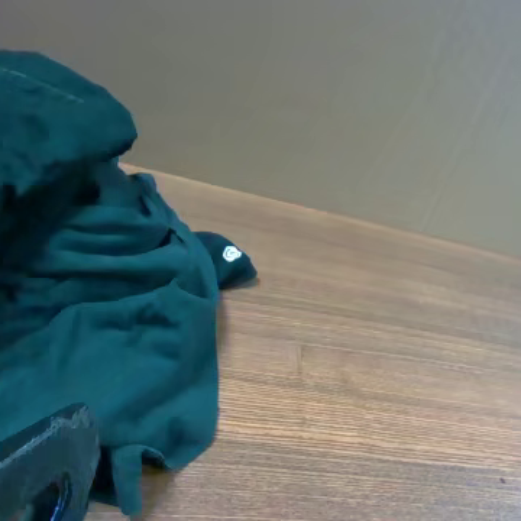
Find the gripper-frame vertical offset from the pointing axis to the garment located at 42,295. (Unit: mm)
Down 66 mm.

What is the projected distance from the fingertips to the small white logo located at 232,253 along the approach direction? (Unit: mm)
Approx. 323 mm.

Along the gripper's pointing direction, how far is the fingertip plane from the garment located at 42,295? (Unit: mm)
Approx. 165 mm.

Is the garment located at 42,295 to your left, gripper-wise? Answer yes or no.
Yes.

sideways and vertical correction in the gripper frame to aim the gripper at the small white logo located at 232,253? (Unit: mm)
Left 88 mm and down 113 mm.

